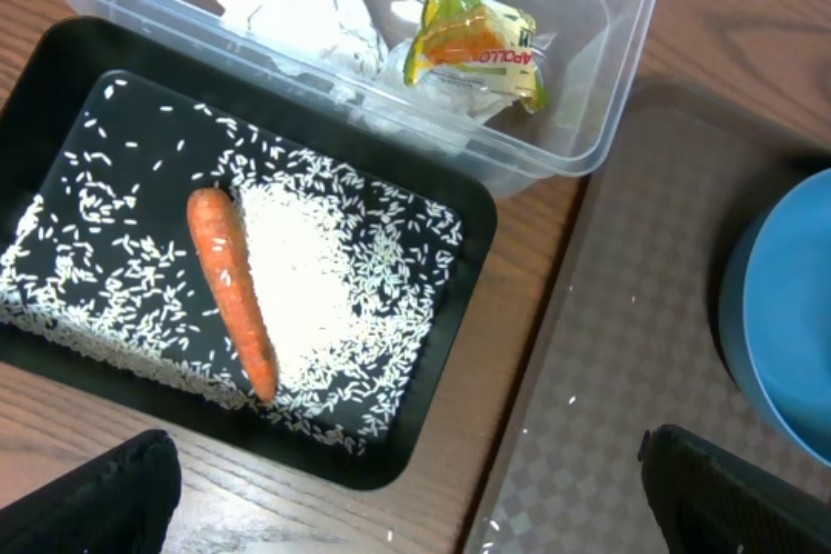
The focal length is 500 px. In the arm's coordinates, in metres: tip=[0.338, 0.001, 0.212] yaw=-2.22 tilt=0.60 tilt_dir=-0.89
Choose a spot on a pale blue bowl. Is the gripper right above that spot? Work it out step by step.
Pale blue bowl: pixel (808, 285)
Going straight down, the gripper lands at: (346, 374)
Error right in the picture ≈ 0.331 m
Error up in the picture ≈ 0.064 m
Picture right, in the arm's axes = (cos(yaw), sin(yaw)) = (cos(-2.22), sin(-2.22)) = (-0.605, -0.797)
Picture up, in the arm's axes = (-sin(yaw), cos(yaw)) = (0.797, -0.605)
Move = error right · picture right + error up · picture up = 0.331 · (-0.605, -0.797) + 0.064 · (0.797, -0.605) = (-0.149, -0.303) m
New position = tip + move = (0.338, 0.001) + (-0.149, -0.303) = (0.189, -0.302) m
Length of the move = √((-0.149)² + (-0.303)²) = 0.338 m
Lined up (within 0.02 m)? 0.338 ≥ 0.02, so no
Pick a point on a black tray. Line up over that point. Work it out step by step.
Black tray: pixel (86, 46)
Going straight down, the gripper lands at: (346, 374)
Error right in the picture ≈ -0.157 m
Error up in the picture ≈ 0.187 m
Picture right, in the arm's axes = (cos(yaw), sin(yaw)) = (cos(-2.22), sin(-2.22)) = (-0.605, -0.797)
Picture up, in the arm's axes = (-sin(yaw), cos(yaw)) = (0.797, -0.605)
Move = error right · picture right + error up · picture up = -0.157 · (-0.605, -0.797) + 0.187 · (0.797, -0.605) = (0.244, 0.012) m
New position = tip + move = (0.338, 0.001) + (0.244, 0.012) = (0.582, 0.013) m
Length of the move = √(0.244² + 0.012²) = 0.244 m
Already lined up (within 0.02 m)? 0.244 ≥ 0.02, so no
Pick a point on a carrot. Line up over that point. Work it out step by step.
Carrot: pixel (213, 216)
Going straight down, the gripper lands at: (346, 374)
Error right in the picture ≈ -0.079 m
Error up in the picture ≈ 0.089 m
Picture right, in the arm's axes = (cos(yaw), sin(yaw)) = (cos(-2.22), sin(-2.22)) = (-0.605, -0.797)
Picture up, in the arm's axes = (-sin(yaw), cos(yaw)) = (0.797, -0.605)
Move = error right · picture right + error up · picture up = -0.079 · (-0.605, -0.797) + 0.089 · (0.797, -0.605) = (0.119, 0.009) m
New position = tip + move = (0.338, 0.001) + (0.119, 0.009) = (0.457, 0.010) m
Length of the move = √(0.119² + 0.009²) = 0.119 m
Already lined up (within 0.02 m)? 0.119 ≥ 0.02, so no
